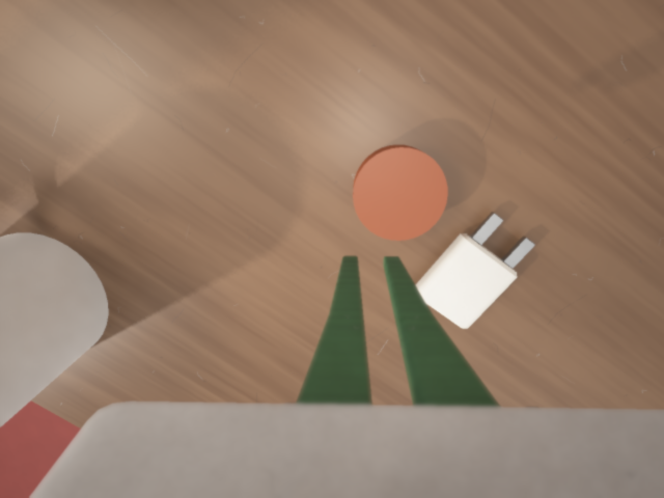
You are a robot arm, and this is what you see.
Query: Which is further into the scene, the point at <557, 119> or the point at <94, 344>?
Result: point at <94, 344>
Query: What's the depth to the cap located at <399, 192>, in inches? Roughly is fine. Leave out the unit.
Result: 8
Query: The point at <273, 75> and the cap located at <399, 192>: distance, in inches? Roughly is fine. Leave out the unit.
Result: 3
